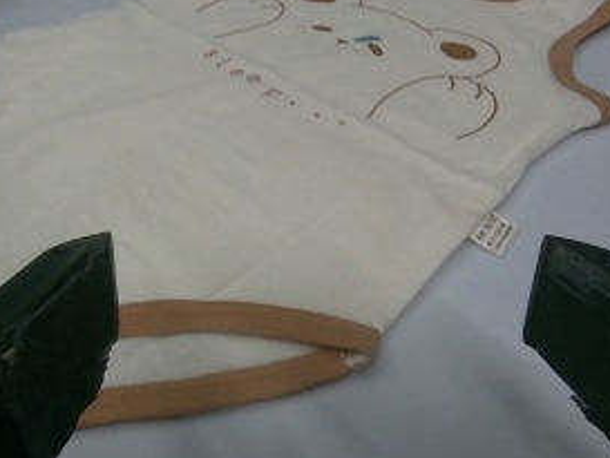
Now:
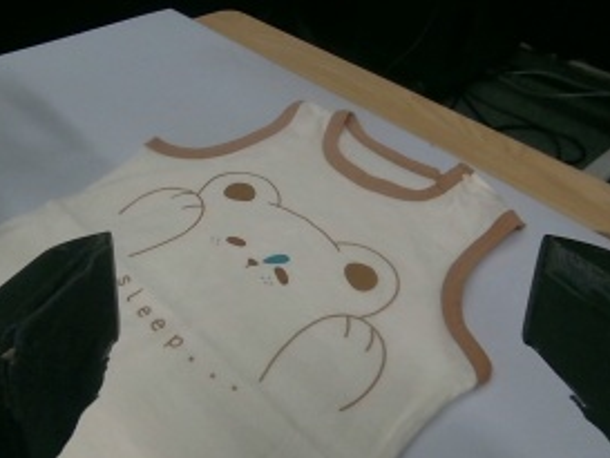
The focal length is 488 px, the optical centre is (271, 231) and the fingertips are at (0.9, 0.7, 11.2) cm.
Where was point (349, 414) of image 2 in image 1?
[468, 140]
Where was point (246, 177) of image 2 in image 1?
out of view
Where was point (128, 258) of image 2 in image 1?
[213, 38]
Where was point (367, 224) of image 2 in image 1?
[457, 17]
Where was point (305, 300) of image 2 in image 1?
[403, 65]
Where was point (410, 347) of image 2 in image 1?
[522, 96]
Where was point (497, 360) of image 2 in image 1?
out of view
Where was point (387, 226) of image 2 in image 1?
[479, 18]
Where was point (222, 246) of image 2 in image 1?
[308, 31]
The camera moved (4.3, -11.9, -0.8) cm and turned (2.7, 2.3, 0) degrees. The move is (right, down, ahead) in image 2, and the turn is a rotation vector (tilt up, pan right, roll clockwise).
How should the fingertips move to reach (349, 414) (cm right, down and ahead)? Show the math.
Match in image 1: (468, 140)
Lens distortion: small
Corrected for the turn = (468, 140) rotated by (-2.7, -2.3, 0) degrees = (444, 165)
Disparity in y = 165 - 414 = -249 px
Pixels from centre = 165 - 231 = -66 px
Depth = (focal length × move down - pixels from centre × move ahead) / disparity = (488 × (-11.9) - (-66) × (-0.8)) / (-249) = (-5807.2 - 52.8) / (-249) = -5860 / (-249) = 23.5 cm
Right of the camera = (x - centre x) × depth / focal length = (349 - 271) × 23.5 / 488 = 3.8 cm
Down from the camera = (y - centre y) × depth / focal length = (414 - 231) × 23.5 / 488 = 8.8 cm
Offset = (right, down, depth) - fingertips = (3.8, 8.8, 23.5) - (0.9, 0.7, 11.2) = (2.9, 8.1, 12.3) cm
Between the fingers? no
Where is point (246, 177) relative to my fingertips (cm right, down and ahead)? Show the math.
Match in image 1: out of view, so can't triangulate
Estimated depth ≈ 36.7 cm
Right of the camera = (x - centre x) × depth / focal length = (246 - 271) × 36.7 / 488 = -1.9 cm
Down from the camera = (y - centre y) × depth / focal length = (177 - 231) × 36.7 / 488 = -4.1 cm
Offset = (right, down, depth) - fingertips = (-1.9, -4.1, 36.7) - (0.9, 0.7, 11.2) = (-2.8, -4.8, 25.5) cm
Between the fingers? no
